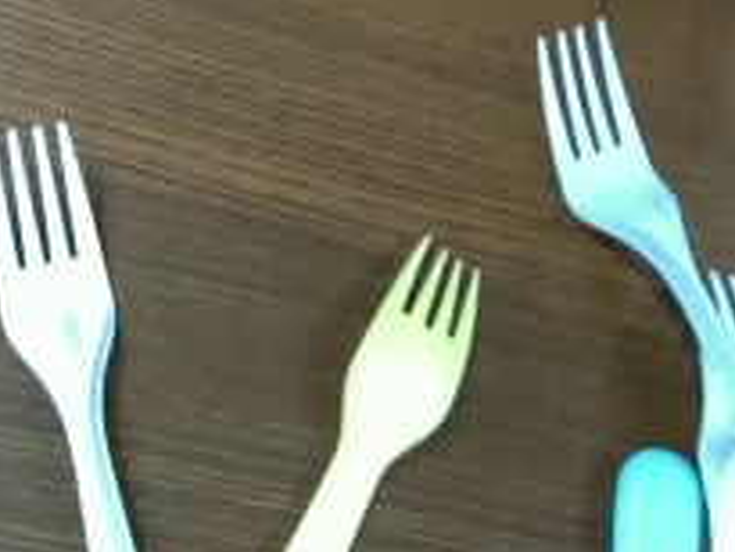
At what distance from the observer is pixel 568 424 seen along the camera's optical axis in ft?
0.978

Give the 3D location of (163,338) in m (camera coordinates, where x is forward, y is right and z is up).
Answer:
(0.276, -0.049, -0.015)

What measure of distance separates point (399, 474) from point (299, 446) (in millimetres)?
25

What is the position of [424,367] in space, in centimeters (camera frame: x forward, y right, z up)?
(28.1, 1.3, -2.2)

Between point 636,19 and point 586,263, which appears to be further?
point 636,19

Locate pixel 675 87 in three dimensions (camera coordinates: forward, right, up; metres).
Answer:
(0.329, 0.082, 0.051)

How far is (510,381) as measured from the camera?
29.7 cm

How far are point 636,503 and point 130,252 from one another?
136 mm

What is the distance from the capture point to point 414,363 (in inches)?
11.04

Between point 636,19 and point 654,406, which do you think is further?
point 636,19

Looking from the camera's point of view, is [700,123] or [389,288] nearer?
[389,288]

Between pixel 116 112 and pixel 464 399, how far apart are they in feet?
0.366

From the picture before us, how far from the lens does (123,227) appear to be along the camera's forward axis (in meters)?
0.279

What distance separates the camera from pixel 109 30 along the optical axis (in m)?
0.290

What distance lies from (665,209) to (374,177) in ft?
0.249

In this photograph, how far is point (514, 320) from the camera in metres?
0.301

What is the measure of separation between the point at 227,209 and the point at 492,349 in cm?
7.5

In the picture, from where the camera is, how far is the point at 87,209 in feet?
0.905

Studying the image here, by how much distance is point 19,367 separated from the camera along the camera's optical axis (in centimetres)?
26.5

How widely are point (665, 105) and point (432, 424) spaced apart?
0.371 ft

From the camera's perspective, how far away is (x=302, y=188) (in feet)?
0.965
